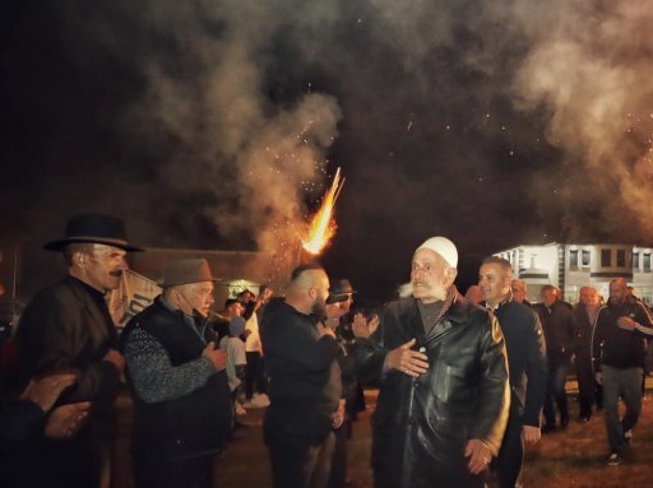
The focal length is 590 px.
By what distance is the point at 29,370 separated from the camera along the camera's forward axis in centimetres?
340

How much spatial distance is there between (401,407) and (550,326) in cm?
755

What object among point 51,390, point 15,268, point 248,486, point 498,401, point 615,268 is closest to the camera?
point 51,390

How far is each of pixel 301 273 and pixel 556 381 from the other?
661 cm

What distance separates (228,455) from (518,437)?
5305mm

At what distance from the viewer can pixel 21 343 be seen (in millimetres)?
3423

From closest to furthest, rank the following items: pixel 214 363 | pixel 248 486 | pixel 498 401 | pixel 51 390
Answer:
pixel 51 390
pixel 498 401
pixel 214 363
pixel 248 486

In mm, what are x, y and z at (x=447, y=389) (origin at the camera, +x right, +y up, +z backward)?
(716, -863, -3402)

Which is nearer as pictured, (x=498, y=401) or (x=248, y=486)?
(x=498, y=401)

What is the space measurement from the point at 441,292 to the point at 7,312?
412 inches

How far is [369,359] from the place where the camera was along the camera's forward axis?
361 centimetres

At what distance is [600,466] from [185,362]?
600 cm

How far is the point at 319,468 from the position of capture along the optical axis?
499 centimetres

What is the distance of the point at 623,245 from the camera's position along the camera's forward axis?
51.9 meters

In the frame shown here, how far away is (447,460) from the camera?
3.30 m

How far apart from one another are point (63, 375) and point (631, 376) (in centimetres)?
718

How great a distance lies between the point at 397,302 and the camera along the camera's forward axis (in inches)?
146

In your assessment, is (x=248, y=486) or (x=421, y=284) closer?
(x=421, y=284)

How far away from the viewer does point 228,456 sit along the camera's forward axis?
28.6ft

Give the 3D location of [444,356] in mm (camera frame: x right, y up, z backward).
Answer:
(706, -672, -3434)

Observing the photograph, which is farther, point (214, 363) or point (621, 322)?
point (621, 322)

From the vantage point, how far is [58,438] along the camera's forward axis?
312 centimetres

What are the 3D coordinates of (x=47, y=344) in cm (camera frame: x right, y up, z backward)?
(-147, -55, -337)
